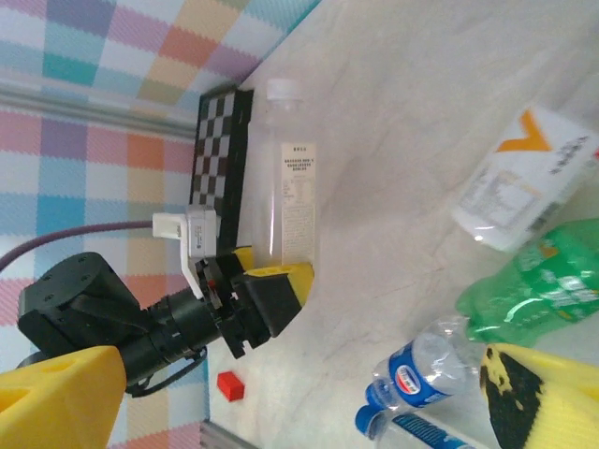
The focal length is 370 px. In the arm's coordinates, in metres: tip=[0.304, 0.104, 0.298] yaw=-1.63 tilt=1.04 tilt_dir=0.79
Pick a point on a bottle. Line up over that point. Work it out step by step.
Bottle: pixel (546, 289)
Spot straight below the gripper: (589, 309)
Gap right in the picture: about -0.020 m
Gap up in the picture: about 0.013 m
Picture right, in the arm's axes = (cos(yaw), sin(yaw)) = (cos(-1.63), sin(-1.63)) = (-0.059, -0.998)
Picture up, in the arm's axes = (-sin(yaw), cos(yaw)) = (0.998, -0.059)
Move = gap right * picture right + gap up * picture up = -0.020 * (-0.059, -0.998) + 0.013 * (0.998, -0.059) = (0.014, 0.019) m
New position = tip + move = (0.304, 0.104) + (0.014, 0.019) = (0.318, 0.123) m
Length of the move = sqrt(0.014^2 + 0.019^2) = 0.024 m
Already lined up (within 0.02 m)? 0.024 >= 0.02, so no
